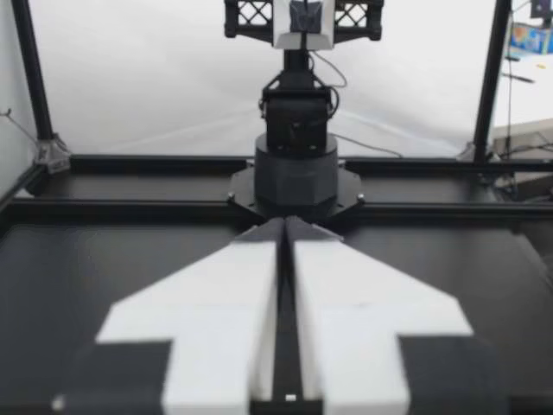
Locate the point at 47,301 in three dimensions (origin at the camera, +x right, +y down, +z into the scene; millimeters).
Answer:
(-275, 108, 614)

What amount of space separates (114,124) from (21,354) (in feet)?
1.826

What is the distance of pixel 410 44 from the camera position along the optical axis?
0.995 meters

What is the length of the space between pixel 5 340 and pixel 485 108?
0.743 meters

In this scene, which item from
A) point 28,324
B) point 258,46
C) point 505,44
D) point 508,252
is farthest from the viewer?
point 258,46

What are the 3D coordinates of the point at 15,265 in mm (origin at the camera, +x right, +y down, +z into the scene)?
(-342, 76, 677)

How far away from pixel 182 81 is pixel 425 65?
0.445 meters

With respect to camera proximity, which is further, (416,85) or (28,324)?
(416,85)

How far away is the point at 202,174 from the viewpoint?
2.972ft

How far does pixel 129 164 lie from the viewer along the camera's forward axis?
0.926 metres

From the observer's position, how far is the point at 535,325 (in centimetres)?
57.8

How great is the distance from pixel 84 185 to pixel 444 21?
66.7 cm

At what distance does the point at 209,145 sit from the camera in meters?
1.036

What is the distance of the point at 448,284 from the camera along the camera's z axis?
0.644 m

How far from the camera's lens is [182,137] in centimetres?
104.1

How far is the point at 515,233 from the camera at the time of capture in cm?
74.4

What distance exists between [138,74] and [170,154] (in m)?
0.163

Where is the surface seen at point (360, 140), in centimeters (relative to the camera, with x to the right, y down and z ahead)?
(12.7, -12.2, 104.6)

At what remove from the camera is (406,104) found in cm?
105.3

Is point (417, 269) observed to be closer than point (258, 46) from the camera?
Yes

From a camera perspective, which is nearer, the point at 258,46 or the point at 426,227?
the point at 426,227

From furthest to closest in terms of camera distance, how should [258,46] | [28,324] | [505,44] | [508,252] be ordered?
[258,46]
[505,44]
[508,252]
[28,324]

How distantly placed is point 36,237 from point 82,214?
0.231ft
